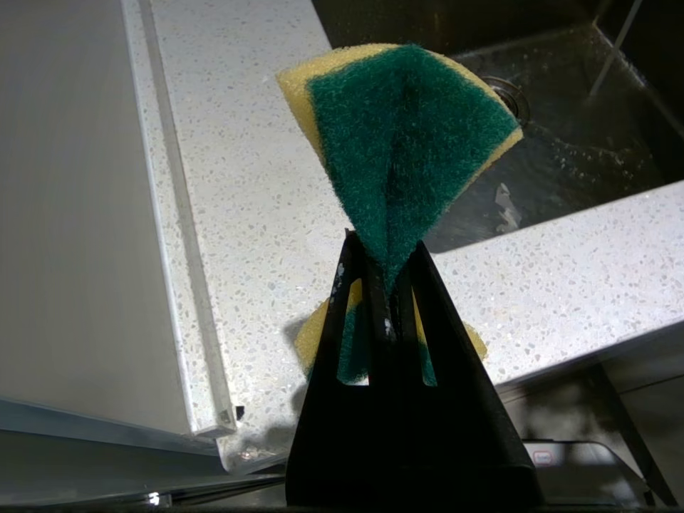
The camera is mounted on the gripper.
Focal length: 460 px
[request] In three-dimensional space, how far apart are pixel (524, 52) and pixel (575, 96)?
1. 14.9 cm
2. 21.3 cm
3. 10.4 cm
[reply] 3
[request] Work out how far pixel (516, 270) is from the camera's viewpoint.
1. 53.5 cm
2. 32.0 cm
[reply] 2
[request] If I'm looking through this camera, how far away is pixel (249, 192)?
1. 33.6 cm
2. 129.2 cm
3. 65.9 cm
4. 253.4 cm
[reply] 1
